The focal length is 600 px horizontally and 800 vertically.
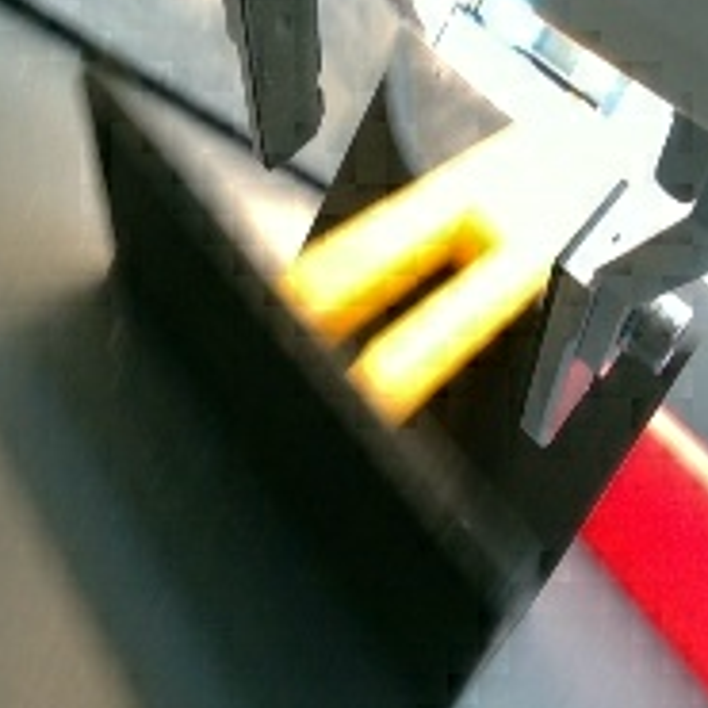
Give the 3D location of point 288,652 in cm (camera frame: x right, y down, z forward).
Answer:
(-1.1, 3.8, 10.2)

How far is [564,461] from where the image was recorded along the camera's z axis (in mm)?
171

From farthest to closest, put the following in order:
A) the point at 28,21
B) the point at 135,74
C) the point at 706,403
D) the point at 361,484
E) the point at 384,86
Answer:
the point at 706,403 > the point at 135,74 > the point at 28,21 > the point at 384,86 > the point at 361,484

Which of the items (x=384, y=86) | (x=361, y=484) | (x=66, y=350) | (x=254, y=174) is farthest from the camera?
(x=254, y=174)

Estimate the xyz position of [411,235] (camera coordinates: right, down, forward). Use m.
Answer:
(0.015, -0.024, 0.159)

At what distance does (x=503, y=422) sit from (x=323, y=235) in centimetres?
8.2

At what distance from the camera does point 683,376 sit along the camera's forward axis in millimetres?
535

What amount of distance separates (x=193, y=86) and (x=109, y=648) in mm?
329

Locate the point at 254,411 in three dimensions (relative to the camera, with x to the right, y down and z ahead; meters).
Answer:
(-0.021, 0.009, 0.125)

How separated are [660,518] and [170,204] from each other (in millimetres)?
218

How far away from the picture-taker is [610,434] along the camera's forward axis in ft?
0.542

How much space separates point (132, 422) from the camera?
120mm

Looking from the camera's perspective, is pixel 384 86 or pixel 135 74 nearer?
pixel 384 86

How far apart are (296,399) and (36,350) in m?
0.052

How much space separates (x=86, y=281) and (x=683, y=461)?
0.227 metres

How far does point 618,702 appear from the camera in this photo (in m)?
0.171

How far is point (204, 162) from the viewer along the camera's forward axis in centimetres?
30.9

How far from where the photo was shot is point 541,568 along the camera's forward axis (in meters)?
0.174

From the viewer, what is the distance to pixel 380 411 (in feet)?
0.309

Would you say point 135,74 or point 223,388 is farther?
point 135,74

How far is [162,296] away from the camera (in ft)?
0.468

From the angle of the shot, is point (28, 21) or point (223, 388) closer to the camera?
point (223, 388)

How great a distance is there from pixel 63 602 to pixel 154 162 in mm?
65
